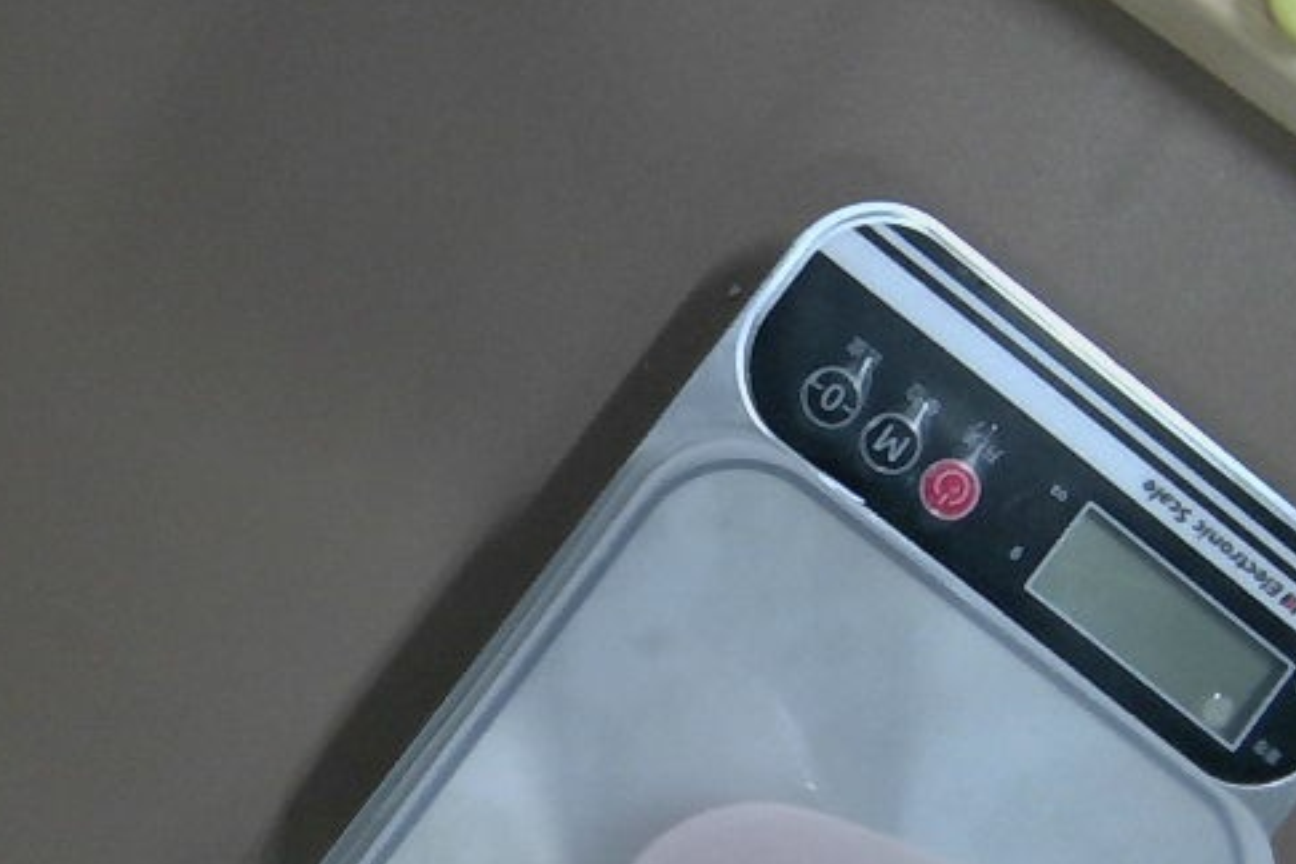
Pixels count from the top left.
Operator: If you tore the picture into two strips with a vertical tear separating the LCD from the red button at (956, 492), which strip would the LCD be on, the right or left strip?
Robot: Right.
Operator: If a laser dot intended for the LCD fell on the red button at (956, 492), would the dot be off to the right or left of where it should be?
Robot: Left.
